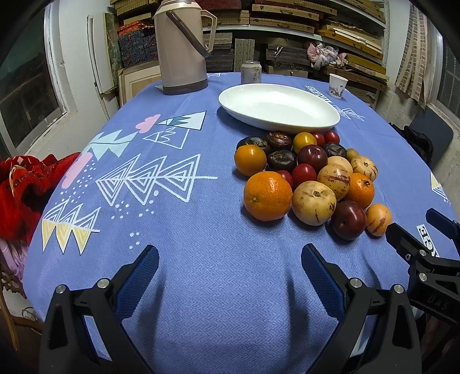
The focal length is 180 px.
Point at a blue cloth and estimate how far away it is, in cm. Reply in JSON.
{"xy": [230, 300], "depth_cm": 12.6}
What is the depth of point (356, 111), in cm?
41.7
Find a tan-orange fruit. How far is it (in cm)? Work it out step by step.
Pixel: (267, 191)
Endpoints: (267, 171), (267, 221)
Size in the image = 221 - 171 = 50 px
True size ≈ 4.6 cm
Distance from the camera = focal length × true size / size in the image = 180 × 4.6 / 50 = 16.6 cm
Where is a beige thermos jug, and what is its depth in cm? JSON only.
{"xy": [182, 51], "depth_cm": 37.2}
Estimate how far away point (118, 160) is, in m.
0.254
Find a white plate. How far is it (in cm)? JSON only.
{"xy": [262, 105], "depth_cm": 36.1}
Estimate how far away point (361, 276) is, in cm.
12.7
